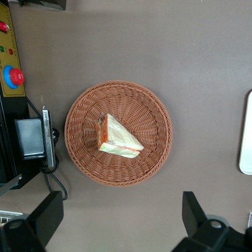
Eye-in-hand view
> Give me the depth of the sandwich located at (117, 137).
1) 0.82 meters
2) 0.31 meters
3) 0.51 meters
4) 0.19 meters
3) 0.51 meters
> Depth reading at the basket located at (151, 152)?
1) 0.17 meters
2) 0.39 meters
3) 0.25 meters
4) 0.59 meters
4) 0.59 meters
> Give me the range from the camera to the spot at (125, 27).
1) 0.26 meters
2) 0.56 meters
2) 0.56 meters
> Estimate the distance between the camera and the spot at (182, 21).
1) 0.55 meters
2) 0.29 meters
1) 0.55 meters
> How far away does the spot at (64, 54) sit from the point where this was shot?
1) 1.08 meters
2) 0.58 meters
3) 2.00 meters
2) 0.58 meters
